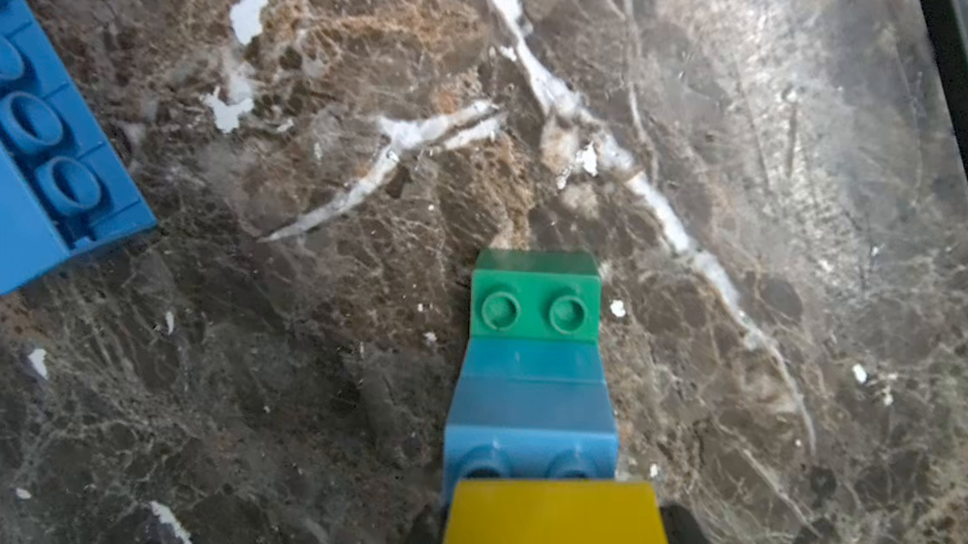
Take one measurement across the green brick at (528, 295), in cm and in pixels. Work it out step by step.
Real span ~ 3.1 cm
Endpoints: (471, 293), (600, 298)
Apparent span = sqrt((600 - 471)**2 + (298 - 293)**2) = 129 px
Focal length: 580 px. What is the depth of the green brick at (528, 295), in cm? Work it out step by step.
Depth = focal length * real span / apparent span = 580 * 3.1 / 129 = 13.9 cm
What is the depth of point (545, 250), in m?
0.158
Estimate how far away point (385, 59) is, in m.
0.149
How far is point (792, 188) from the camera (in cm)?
15.5
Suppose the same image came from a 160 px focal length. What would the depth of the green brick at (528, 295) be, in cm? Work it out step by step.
Depth = focal length * real span / apparent span = 160 * 3.1 / 129 = 3.8 cm
